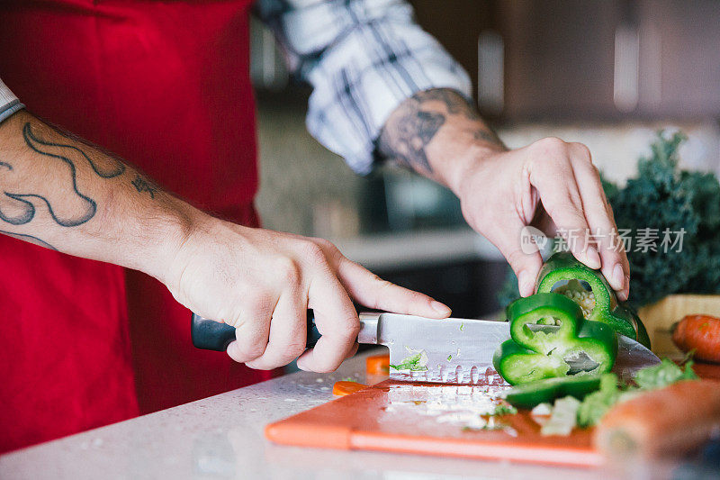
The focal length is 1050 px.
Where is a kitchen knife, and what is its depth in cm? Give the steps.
Location: (432, 346)
Edges: (194, 328), (659, 360)
Size in pixels = √((659 − 194)² + (360 − 328)²) = 466 px
Actual size ≈ 32.4 cm
Depth = focal length × actual size / size in pixels = 1050 × 32.4 / 466 = 73.0 cm
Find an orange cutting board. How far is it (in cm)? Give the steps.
Location: (427, 426)
Edges: (271, 423), (589, 439)
Size in pixels = √((589 − 271)² + (439 − 423)²) = 318 px
Actual size ≈ 18.5 cm
Depth = focal length × actual size / size in pixels = 1050 × 18.5 / 318 = 61.1 cm
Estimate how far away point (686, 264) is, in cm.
89.1
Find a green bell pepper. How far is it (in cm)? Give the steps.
Location: (553, 341)
Edges: (503, 342), (616, 342)
Size in pixels = 616 − 503 = 113 px
Actual size ≈ 7.5 cm
Depth = focal length × actual size / size in pixels = 1050 × 7.5 / 113 = 69.7 cm
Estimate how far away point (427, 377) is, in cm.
73.9
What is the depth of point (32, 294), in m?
0.761
